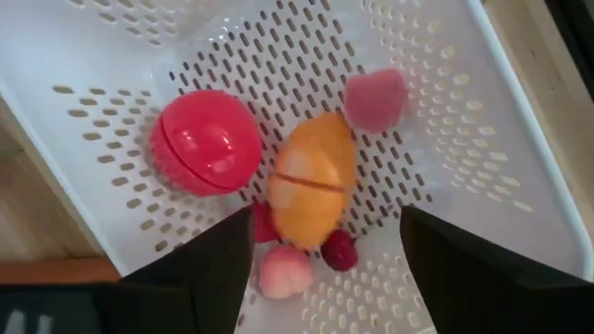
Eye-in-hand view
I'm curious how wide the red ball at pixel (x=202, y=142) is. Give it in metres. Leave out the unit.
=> 0.050
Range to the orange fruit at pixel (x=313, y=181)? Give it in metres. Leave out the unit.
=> 0.148
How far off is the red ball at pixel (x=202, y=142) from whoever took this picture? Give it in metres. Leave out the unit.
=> 0.133
